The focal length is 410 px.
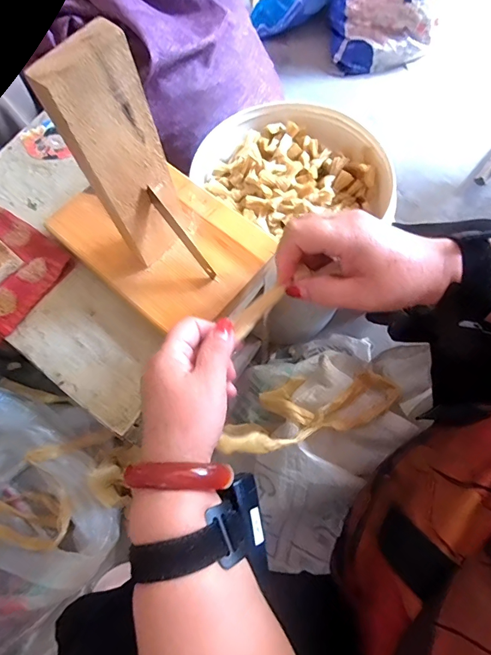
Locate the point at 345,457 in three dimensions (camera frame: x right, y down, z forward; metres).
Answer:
(0.135, 0.176, 0.550)

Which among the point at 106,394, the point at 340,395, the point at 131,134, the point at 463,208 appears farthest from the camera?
the point at 463,208

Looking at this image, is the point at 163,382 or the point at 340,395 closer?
the point at 163,382

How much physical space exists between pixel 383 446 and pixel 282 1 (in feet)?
4.309

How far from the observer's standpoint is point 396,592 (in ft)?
0.892

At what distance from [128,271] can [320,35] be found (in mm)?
1186

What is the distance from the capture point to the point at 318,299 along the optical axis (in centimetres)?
30.5

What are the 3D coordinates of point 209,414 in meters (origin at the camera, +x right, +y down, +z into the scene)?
(-0.024, 0.057, 0.266)

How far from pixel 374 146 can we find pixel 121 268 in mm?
439

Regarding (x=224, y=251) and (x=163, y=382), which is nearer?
(x=163, y=382)

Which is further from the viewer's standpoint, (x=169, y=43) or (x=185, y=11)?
(x=185, y=11)

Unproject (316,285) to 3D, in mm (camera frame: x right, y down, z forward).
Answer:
(53, -31, 304)

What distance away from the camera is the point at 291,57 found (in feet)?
3.838

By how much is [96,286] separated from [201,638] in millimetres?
318

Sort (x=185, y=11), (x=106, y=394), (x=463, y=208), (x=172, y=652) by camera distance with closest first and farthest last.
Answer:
(x=172, y=652) → (x=106, y=394) → (x=185, y=11) → (x=463, y=208)

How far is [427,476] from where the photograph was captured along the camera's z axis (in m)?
0.310

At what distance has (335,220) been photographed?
28.7 centimetres

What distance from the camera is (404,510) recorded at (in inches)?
11.88

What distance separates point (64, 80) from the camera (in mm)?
223

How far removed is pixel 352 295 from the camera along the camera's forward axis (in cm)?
29.0

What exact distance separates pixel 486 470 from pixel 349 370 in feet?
1.224

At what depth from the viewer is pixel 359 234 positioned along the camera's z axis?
27.9cm

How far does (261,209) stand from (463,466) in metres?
0.412
